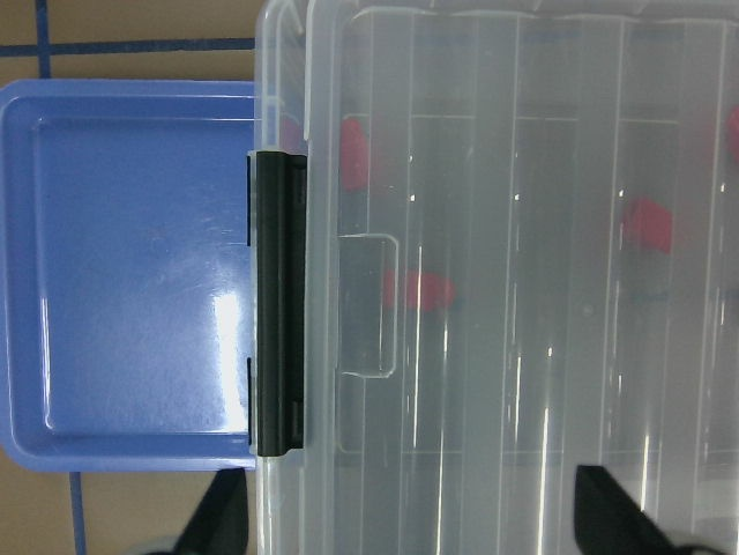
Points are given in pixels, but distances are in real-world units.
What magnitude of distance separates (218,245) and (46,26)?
0.240 metres

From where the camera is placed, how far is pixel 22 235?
45.8cm

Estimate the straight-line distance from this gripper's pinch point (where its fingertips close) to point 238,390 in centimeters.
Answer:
35.4

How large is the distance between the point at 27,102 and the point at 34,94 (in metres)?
0.010

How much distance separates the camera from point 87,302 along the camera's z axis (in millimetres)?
474

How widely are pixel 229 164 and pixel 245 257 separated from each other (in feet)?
0.270

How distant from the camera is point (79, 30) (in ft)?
1.514

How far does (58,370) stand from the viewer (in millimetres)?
477

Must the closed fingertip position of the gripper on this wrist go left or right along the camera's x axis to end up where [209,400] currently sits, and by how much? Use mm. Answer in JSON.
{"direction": "left", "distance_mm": 161}

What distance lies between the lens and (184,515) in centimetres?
49.1

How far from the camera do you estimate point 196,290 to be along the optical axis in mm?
477

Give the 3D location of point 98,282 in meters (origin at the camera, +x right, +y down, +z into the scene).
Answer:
(-0.245, 0.005, 0.474)

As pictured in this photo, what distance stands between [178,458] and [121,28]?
1.239ft

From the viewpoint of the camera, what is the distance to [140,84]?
1.455 ft

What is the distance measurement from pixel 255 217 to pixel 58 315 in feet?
0.917

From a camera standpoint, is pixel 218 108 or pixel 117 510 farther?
pixel 117 510

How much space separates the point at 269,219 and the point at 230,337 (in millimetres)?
209

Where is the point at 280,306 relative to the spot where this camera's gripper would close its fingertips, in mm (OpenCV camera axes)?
(-66, -41, 146)

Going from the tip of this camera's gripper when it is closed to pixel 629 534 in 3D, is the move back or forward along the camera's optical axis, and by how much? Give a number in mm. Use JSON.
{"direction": "back", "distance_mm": 47}

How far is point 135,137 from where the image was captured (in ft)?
1.529

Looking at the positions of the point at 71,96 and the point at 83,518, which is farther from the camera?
the point at 83,518

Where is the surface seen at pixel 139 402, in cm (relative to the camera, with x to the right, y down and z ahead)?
(-21.3, 11.4, 48.2)

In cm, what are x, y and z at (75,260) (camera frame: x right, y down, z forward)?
(-26.4, -1.4, 47.1)

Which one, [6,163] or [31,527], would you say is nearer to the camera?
[6,163]

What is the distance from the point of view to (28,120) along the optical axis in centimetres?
45.4
